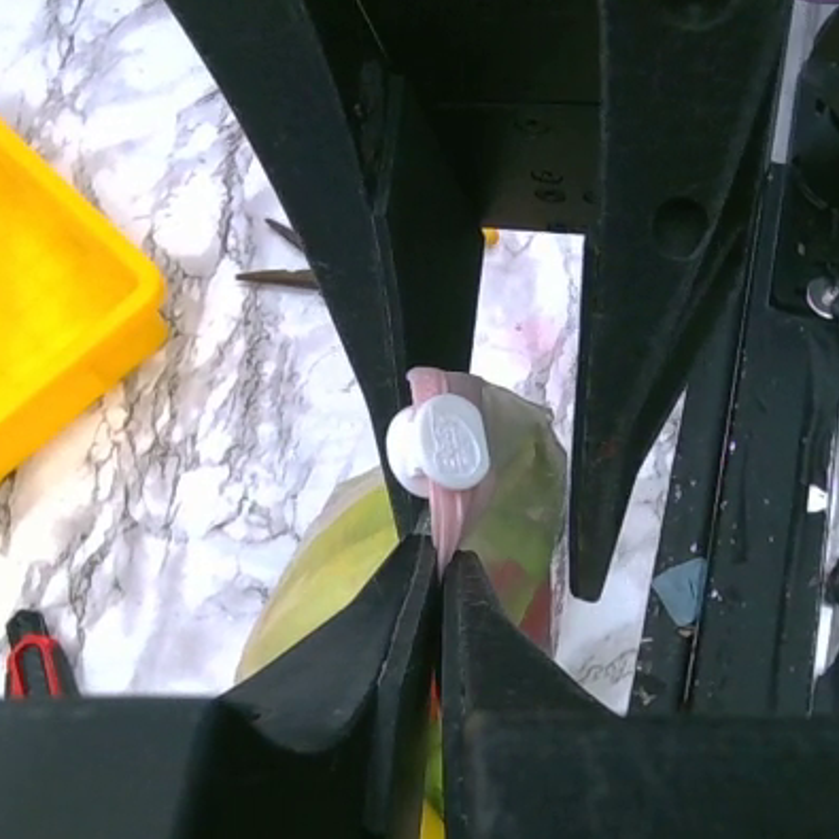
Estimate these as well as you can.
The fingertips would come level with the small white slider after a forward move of 1 cm.
